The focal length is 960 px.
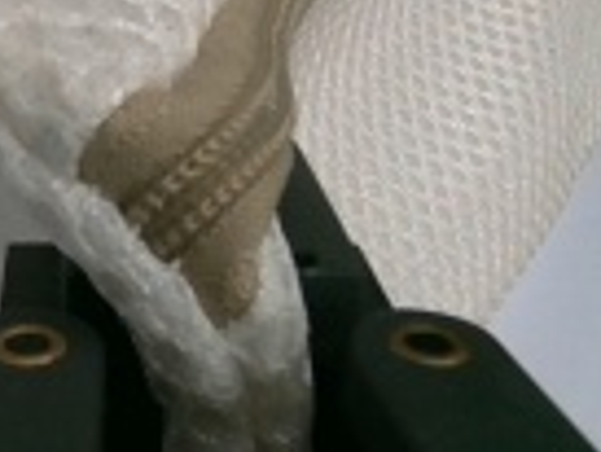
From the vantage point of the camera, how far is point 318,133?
14.2 centimetres

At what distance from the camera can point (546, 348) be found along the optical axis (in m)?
0.180

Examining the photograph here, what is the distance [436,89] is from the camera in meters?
0.165

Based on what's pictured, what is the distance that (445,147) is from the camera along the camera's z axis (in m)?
0.160
